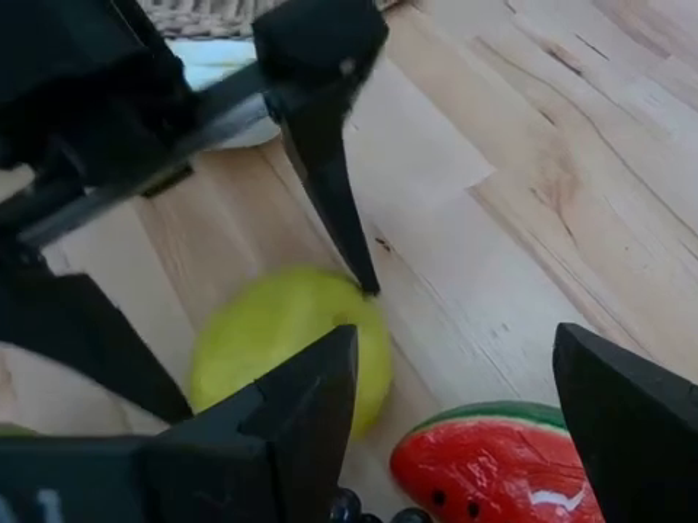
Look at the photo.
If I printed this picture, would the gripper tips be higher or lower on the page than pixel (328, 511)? Higher
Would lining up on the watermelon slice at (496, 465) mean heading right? Yes
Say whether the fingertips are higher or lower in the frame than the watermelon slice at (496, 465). Higher
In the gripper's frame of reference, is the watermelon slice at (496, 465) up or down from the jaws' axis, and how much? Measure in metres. down 0.073
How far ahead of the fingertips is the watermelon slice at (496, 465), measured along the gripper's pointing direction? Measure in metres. 0.038
